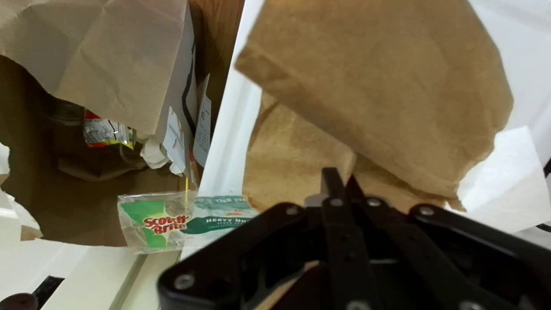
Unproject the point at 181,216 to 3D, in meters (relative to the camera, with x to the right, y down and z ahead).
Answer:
(-0.088, 0.058, 0.300)

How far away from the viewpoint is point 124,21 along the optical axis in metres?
0.445

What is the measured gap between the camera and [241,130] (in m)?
0.278

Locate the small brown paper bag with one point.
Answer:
[379,86]

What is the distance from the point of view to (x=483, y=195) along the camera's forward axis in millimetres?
286

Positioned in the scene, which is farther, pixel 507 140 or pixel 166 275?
pixel 507 140

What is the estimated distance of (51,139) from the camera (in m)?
0.530

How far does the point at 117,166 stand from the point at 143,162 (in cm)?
5.3

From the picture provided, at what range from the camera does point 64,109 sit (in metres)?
0.493

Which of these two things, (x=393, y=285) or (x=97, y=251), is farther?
(x=97, y=251)

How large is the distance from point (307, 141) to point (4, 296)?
2.403 feet

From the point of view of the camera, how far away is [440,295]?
73 millimetres

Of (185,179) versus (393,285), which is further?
(185,179)

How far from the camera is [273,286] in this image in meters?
0.113

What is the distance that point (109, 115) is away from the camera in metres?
0.366

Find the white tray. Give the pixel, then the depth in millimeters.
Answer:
(226, 142), 283 millimeters

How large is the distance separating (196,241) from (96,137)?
30.1 cm

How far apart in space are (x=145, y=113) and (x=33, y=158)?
209 mm

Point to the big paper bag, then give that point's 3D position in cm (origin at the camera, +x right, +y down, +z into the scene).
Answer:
[122,64], at (-19.8, -11.8, 41.4)

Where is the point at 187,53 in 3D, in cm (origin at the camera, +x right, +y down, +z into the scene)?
(-14.9, -17.2, 54.1)
